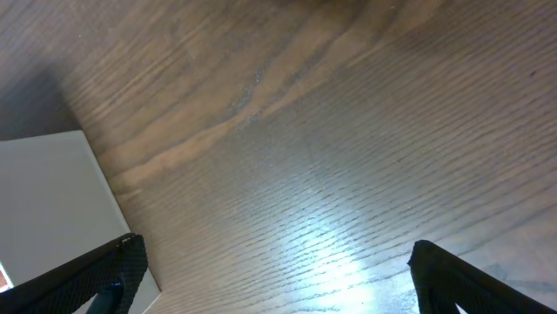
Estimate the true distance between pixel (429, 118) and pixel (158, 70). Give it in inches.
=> roughly 8.6 inches
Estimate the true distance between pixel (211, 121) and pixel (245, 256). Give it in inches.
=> roughly 5.0 inches
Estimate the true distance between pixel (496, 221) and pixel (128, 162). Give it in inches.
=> roughly 12.2 inches
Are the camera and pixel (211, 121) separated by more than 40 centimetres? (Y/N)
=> N
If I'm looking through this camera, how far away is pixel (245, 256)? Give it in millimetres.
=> roughly 259 millimetres
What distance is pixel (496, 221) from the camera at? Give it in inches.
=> roughly 8.0 inches
